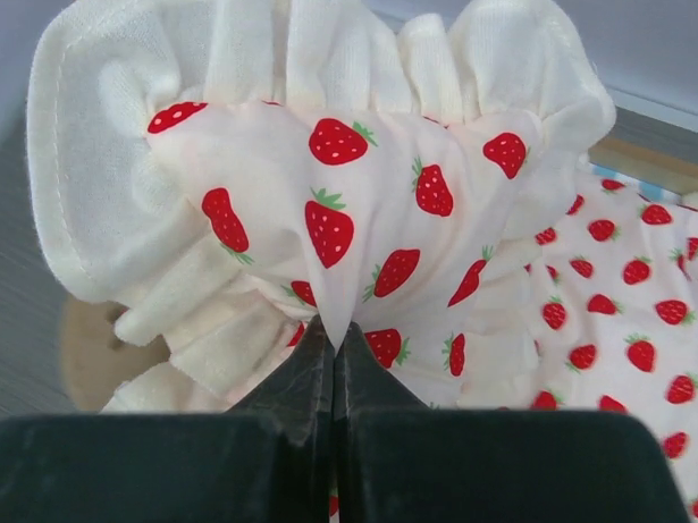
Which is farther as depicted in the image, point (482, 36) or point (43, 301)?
point (43, 301)

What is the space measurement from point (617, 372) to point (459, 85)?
21.1cm

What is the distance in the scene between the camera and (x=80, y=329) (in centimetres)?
27.6

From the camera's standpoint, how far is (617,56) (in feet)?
1.74

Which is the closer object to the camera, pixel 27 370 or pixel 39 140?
pixel 39 140

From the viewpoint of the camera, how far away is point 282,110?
13.7 cm

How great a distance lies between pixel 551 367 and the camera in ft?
0.96

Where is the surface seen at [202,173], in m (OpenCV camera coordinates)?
(-0.038, -0.023, 0.127)

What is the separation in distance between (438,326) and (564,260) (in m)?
0.21

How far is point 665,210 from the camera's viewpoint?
325mm

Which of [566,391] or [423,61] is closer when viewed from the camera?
[423,61]

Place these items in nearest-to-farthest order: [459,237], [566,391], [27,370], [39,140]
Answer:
[39,140]
[459,237]
[566,391]
[27,370]

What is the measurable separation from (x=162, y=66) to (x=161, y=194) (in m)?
0.03

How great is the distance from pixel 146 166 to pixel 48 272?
51.1 cm

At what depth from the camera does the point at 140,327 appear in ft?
0.46

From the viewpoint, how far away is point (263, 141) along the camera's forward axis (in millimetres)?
127

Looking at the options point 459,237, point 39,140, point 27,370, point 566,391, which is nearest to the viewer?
point 39,140

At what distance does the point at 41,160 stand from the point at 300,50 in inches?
2.90

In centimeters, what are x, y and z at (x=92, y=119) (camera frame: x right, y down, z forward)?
(-6.7, -3.7, 12.7)

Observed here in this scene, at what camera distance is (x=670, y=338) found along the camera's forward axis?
283mm

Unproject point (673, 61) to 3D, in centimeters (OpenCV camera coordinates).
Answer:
(33.4, -20.6, 50.7)

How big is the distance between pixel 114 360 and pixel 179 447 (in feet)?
1.04

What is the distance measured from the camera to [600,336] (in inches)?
11.49
